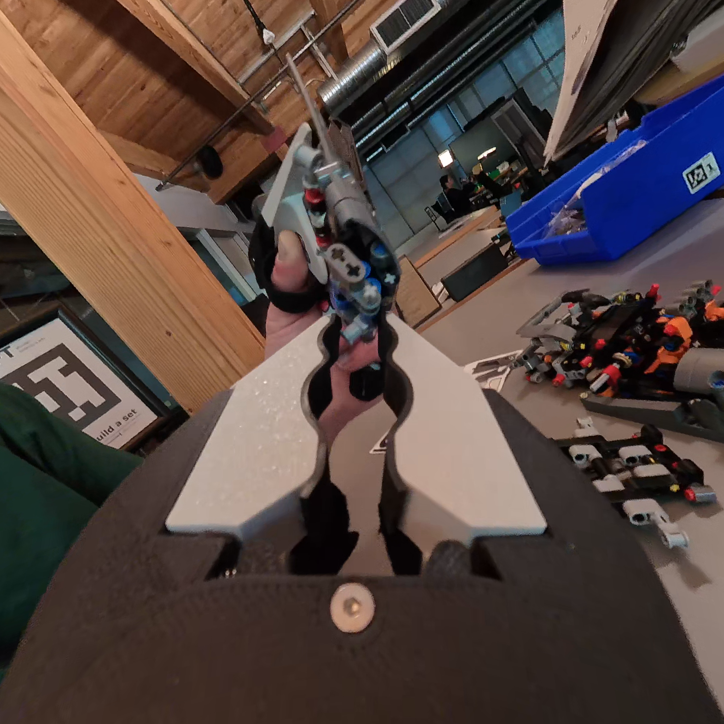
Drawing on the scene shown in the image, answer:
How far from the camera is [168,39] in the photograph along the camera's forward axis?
260.6 centimetres

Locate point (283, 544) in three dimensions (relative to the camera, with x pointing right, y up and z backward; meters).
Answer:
(-0.015, -0.035, -0.072)

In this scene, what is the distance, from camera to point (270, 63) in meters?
4.196

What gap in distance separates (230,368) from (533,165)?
155.8 cm

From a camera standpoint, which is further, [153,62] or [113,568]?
[153,62]

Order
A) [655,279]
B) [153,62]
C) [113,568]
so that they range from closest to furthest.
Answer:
[113,568] < [655,279] < [153,62]

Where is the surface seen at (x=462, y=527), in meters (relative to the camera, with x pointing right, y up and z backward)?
(0.017, -0.028, -0.065)

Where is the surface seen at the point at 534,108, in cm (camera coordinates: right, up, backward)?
(68.7, 101.7, -145.9)

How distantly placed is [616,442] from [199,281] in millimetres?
772

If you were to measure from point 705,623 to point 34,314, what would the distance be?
0.928 meters

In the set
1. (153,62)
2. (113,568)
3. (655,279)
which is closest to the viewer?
(113,568)

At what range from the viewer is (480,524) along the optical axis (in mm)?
65

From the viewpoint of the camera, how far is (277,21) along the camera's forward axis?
3.725m

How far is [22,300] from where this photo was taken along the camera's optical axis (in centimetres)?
205.1

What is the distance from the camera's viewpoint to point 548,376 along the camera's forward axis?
1.152 feet

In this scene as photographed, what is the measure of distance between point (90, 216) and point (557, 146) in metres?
0.756

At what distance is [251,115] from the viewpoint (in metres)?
4.234

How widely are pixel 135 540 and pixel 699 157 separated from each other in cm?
64.2

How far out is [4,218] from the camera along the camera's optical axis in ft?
6.923

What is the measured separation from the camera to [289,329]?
0.808 ft
